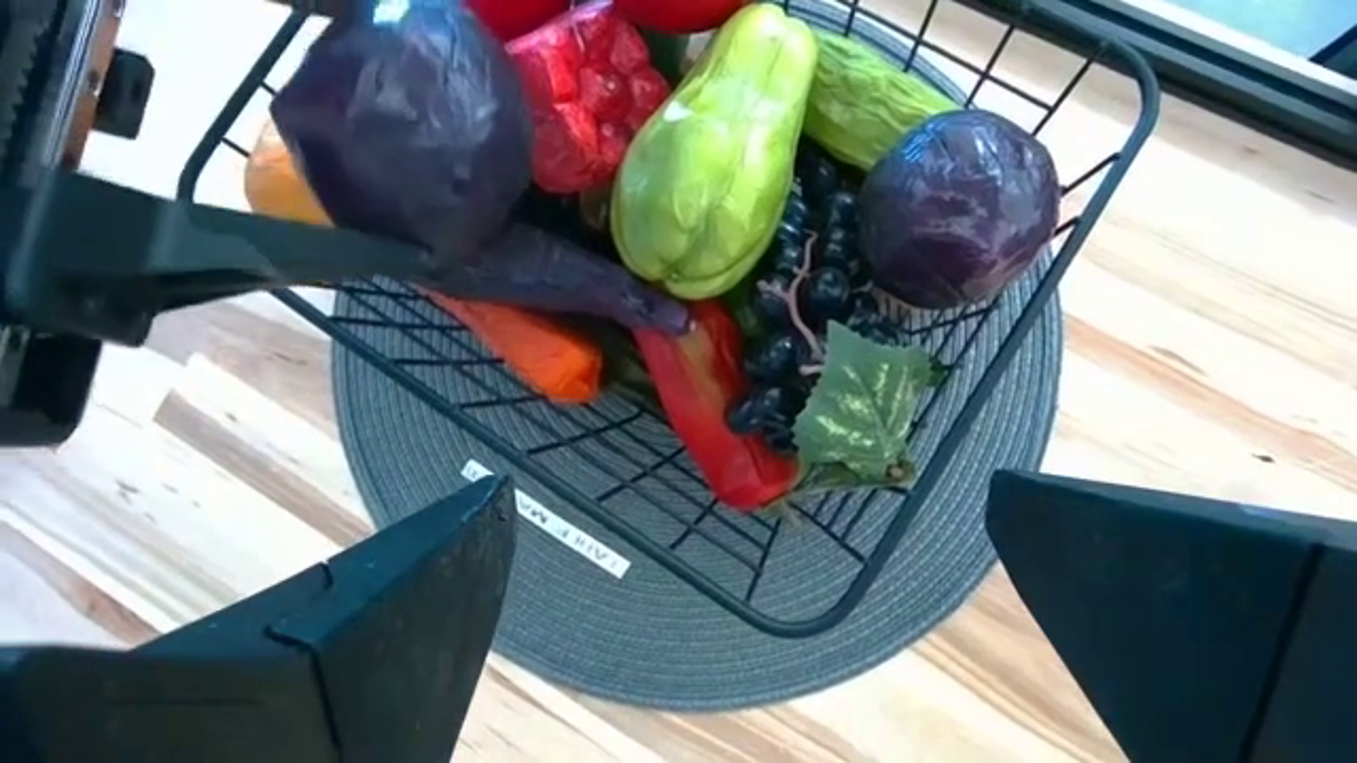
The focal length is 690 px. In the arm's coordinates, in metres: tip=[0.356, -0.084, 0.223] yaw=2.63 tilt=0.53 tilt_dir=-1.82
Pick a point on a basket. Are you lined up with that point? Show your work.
Basket: pixel (605, 444)
Where the gripper would land: (778, 492)
Gap right in the picture ~ -0.087 m
Gap up in the picture ~ 0.024 m
Picture right, in the arm's axes = (cos(yaw), sin(yaw)) = (cos(2.63), sin(2.63)) = (-0.872, 0.490)
Picture up, in the arm's axes = (-sin(yaw), cos(yaw)) = (-0.490, -0.872)
Move = gap right * picture right + gap up * picture up = -0.087 * (-0.872, 0.490) + 0.024 * (-0.490, -0.872) = (0.064, -0.064) m
Target = tip + move = (0.356, -0.084) + (0.064, -0.064) = (0.420, -0.148) m
Length of the move = sqrt(0.064**2 + (-0.064)**2) = 0.091 m
Lined up (within 0.02 m)? 0.091 >= 0.02, so no
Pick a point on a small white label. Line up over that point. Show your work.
Small white label: pixel (535, 511)
Where the gripper would land: (778, 492)
Gap right in the picture ~ -0.123 m
Gap up in the picture ~ -0.010 m
Picture right, in the arm's axes = (cos(yaw), sin(yaw)) = (cos(2.63), sin(2.63)) = (-0.872, 0.490)
Picture up, in the arm's axes = (-sin(yaw), cos(yaw)) = (-0.490, -0.872)
Move = gap right * picture right + gap up * picture up = -0.123 * (-0.872, 0.490) + (-0.010) * (-0.490, -0.872) = (0.112, -0.052) m
Target = tip + move = (0.356, -0.084) + (0.112, -0.052) = (0.468, -0.136) m
Length of the move = sqrt(0.112**2 + (-0.052)**2) = 0.123 m
Already lined up (within 0.02 m)? 0.123 >= 0.02, so no
